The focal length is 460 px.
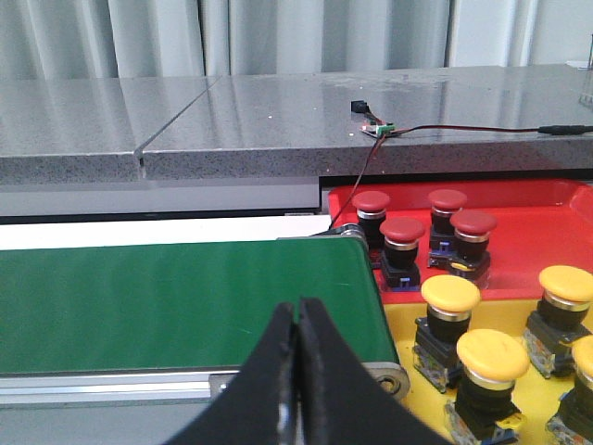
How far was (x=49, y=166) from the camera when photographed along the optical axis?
566 millimetres

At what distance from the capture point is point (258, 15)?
3.640 ft

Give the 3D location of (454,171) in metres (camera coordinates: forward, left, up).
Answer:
(0.567, -0.199, 0.049)

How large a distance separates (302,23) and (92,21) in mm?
501

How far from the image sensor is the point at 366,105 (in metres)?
0.705

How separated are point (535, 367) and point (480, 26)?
0.982 m

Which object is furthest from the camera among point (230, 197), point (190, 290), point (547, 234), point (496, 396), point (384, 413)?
point (230, 197)

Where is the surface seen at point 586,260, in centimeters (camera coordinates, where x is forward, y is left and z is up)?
(47.2, -30.0, -5.0)

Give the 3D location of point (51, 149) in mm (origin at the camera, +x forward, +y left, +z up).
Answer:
(580, 305, 78)

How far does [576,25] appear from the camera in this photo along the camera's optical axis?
1.098 metres

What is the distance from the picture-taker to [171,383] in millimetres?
265

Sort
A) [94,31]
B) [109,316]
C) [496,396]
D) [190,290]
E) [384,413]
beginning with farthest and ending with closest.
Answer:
[94,31] → [190,290] → [109,316] → [496,396] → [384,413]

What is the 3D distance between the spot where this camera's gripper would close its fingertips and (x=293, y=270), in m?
0.239

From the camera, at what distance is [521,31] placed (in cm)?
110.2

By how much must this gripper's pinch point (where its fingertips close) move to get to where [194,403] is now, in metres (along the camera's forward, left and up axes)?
(0.161, 0.063, -0.084)

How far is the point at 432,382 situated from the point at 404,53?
3.327 ft

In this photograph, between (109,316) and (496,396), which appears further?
(109,316)

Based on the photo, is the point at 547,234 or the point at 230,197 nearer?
the point at 547,234

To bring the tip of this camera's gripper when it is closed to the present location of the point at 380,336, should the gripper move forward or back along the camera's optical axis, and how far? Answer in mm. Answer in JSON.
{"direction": "forward", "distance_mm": 168}

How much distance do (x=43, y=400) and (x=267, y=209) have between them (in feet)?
1.244

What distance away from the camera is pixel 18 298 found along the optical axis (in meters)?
0.337

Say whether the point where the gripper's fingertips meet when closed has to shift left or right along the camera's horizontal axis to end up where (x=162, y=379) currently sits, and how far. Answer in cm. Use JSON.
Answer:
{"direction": "left", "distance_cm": 7.8}

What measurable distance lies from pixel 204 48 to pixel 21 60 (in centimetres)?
49.3

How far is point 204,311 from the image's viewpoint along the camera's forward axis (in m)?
0.312

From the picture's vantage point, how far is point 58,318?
31.3 cm

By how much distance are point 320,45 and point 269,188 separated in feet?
2.150

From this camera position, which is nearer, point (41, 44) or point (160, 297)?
point (160, 297)
